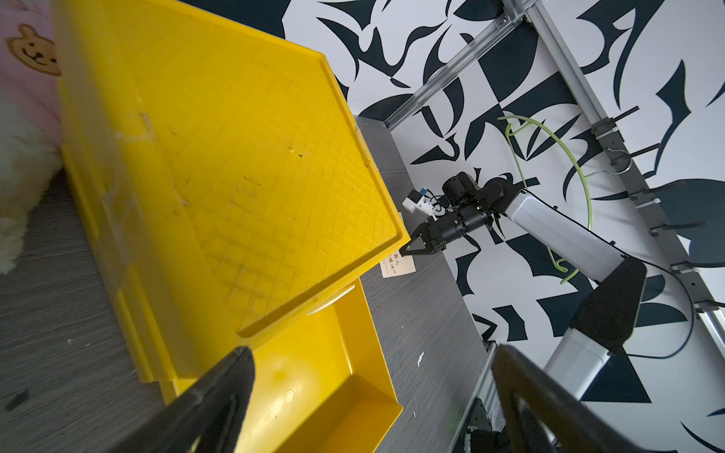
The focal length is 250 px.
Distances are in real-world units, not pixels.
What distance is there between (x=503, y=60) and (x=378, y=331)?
70.3cm

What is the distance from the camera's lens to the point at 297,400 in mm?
280

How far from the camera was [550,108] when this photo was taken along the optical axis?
24.36 inches

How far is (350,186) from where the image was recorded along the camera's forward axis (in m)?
0.224

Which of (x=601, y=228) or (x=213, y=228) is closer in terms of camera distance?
(x=213, y=228)

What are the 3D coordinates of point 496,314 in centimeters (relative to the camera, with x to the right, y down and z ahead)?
(38.7, 27.6, 77.1)

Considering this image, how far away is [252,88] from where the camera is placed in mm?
183

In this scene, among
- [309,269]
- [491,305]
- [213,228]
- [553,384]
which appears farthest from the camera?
[491,305]

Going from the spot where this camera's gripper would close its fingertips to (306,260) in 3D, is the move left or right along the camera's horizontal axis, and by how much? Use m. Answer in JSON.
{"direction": "left", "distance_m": 0.040}

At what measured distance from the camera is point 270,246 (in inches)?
5.89

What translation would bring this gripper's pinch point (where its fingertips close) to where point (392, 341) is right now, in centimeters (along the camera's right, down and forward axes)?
(4.6, 17.6, 40.0)

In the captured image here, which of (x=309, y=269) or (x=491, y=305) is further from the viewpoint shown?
(x=491, y=305)

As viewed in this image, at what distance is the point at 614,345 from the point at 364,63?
0.667 m

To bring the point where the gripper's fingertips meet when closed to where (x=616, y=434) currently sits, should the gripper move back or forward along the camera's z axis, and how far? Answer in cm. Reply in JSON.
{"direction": "back", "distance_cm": 4.4}

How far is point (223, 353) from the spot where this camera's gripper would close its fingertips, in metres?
0.069

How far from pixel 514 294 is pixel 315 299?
74.8cm

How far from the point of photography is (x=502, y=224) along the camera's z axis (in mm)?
722

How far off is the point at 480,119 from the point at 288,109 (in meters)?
0.665

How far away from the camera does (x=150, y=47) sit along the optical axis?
0.140m

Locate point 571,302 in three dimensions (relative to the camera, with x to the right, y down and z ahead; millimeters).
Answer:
(518, 203, 648)

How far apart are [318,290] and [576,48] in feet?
2.509

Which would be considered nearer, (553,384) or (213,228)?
(553,384)

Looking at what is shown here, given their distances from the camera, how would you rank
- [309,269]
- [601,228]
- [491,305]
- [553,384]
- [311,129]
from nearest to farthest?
[553,384]
[309,269]
[311,129]
[601,228]
[491,305]

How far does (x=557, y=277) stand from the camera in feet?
2.162

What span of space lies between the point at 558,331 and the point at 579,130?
1.580 feet

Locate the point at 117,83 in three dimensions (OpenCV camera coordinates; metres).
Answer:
(-0.120, -0.060, 0.120)

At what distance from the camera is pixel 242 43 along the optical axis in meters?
0.191
